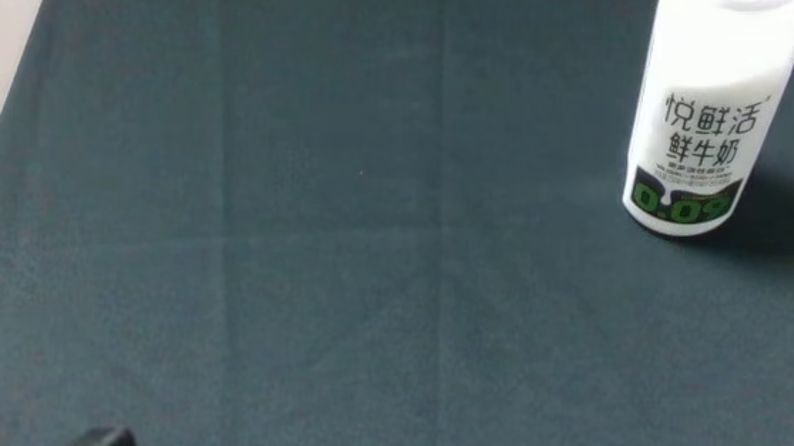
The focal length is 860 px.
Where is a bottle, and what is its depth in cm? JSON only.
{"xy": [727, 27], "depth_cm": 29.6}
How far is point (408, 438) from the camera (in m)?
0.338
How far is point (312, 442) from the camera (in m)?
0.337
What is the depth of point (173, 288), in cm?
37.1
